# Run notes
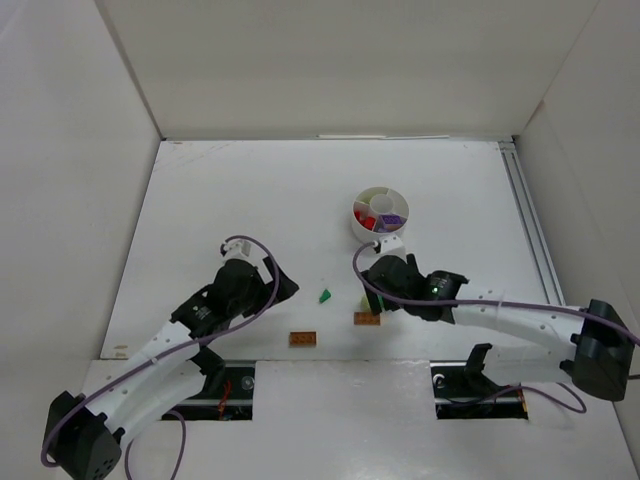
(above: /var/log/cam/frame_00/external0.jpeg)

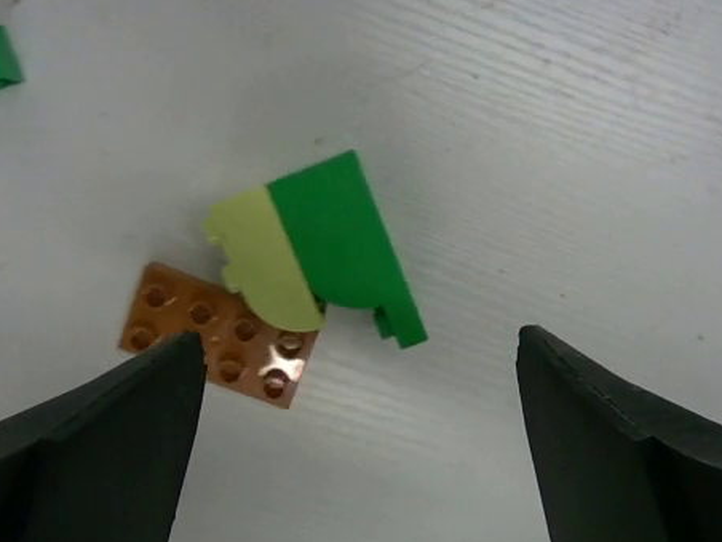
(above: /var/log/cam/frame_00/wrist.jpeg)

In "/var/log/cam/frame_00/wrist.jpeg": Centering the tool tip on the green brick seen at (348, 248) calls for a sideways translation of 0.5 cm to the left.
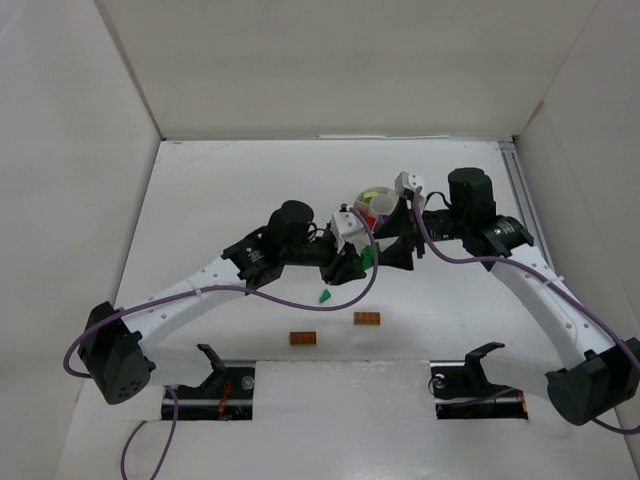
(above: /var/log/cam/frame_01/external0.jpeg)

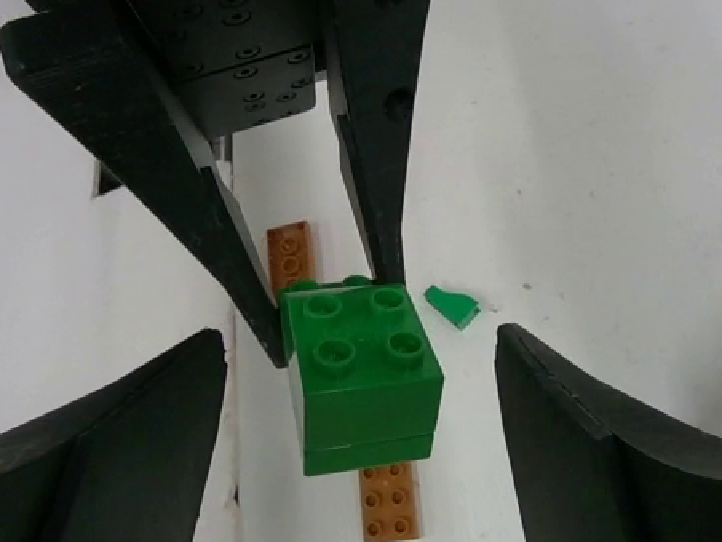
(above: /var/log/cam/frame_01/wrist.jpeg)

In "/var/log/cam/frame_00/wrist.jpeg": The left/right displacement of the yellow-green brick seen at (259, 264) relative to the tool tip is 3.2 cm to the left.
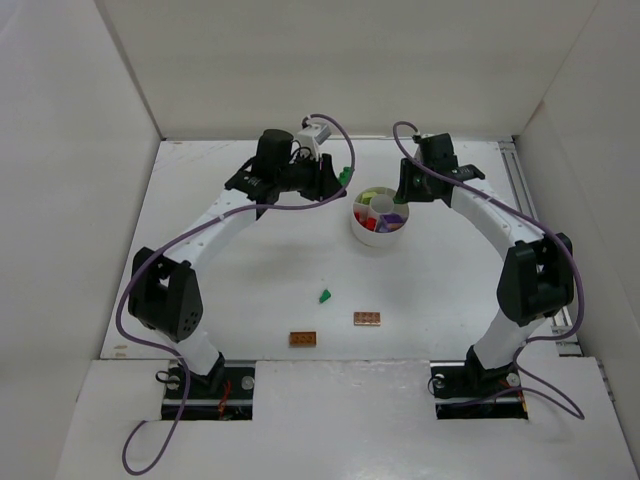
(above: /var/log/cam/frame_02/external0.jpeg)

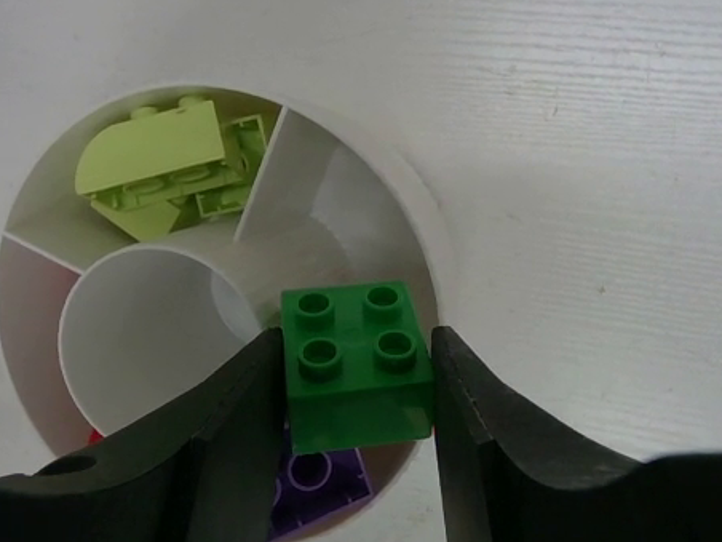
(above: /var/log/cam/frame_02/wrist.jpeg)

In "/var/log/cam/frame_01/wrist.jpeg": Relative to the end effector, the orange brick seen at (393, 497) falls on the right.
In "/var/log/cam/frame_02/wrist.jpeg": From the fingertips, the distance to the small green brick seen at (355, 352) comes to 1.0 cm.
